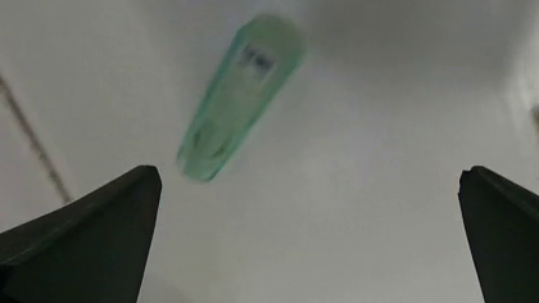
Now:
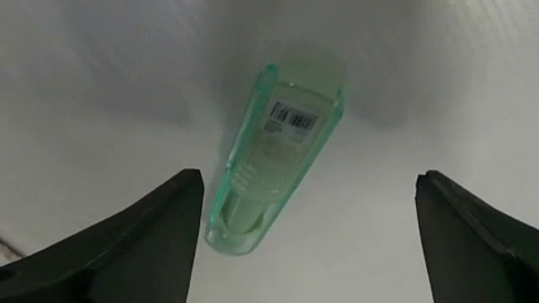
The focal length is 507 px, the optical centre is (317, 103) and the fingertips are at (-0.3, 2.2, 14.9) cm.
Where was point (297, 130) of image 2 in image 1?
[258, 69]
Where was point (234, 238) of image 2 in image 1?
[201, 162]
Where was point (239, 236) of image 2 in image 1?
[205, 161]
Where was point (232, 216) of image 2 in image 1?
[202, 140]
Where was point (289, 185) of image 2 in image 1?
[247, 119]
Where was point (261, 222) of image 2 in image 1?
[223, 151]
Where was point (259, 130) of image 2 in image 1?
[232, 66]
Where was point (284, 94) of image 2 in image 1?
[256, 40]
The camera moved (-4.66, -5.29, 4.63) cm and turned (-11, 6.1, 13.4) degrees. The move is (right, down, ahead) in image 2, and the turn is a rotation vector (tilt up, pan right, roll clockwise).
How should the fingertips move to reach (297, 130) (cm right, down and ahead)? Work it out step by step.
Same point in image 1: (258, 69)
Lens distortion: small
Without the rotation = (258, 69) rotated by (11, -6.1, -13.4) degrees = (182, -10)
Parallax in y = -10 - 130 = -140 px
Pixels from centre = -10 - 103 = -113 px
Depth = (focal length × move down - pixels from centre × move ahead) / parallax = (507 × (-5.29) - (-113) × 4.63) / (-140) = (-2682.03 - (-523.19)) / (-140) = -2158.84 / (-140) = 15.4 cm
Right of the camera = (x - centre x) × depth / focal length = (297 - 317) × 15.4 / 507 = -0.6 cm
Down from the camera = (y - centre y) × depth / focal length = (130 - 103) × 15.4 / 507 = 0.8 cm
From the fingertips = (right, down, depth) - fingertips = (-0.6, 0.8, 15.4) - (-0.3, 2.2, 14.9) = (-0.3, -1.4, 0.5) cm
If I closed now, would that point be between the fingertips? maybe
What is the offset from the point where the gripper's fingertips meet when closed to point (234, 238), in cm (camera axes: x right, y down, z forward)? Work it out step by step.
Same point in image 1: (201, 162)
Lens distortion: small
Without the rotation = (201, 162) rotated by (11, -6.1, -13.4) degrees = (150, 98)
Parallax in y = 98 - 238 = -140 px
Pixels from centre = 98 - 103 = -5 px
Depth = (focal length × move down - pixels from centre × move ahead) / parallax = (507 × (-5.29) - (-5) × 4.63) / (-140) = (-2682.03 - (-23.15)) / (-140) = -2658.88 / (-140) = 19.0 cm
Right of the camera = (x - centre x) × depth / focal length = (234 - 317) × 19.0 / 507 = -3.1 cm
Down from the camera = (y - centre y) × depth / focal length = (238 - 103) × 19.0 / 507 = 5.1 cm
From the fingertips = (right, down, depth) - fingertips = (-3.1, 5.1, 19.0) - (-0.3, 2.2, 14.9) = (-2.8, 2.9, 4.1) cm
If I closed now, would that point be between the fingertips? no
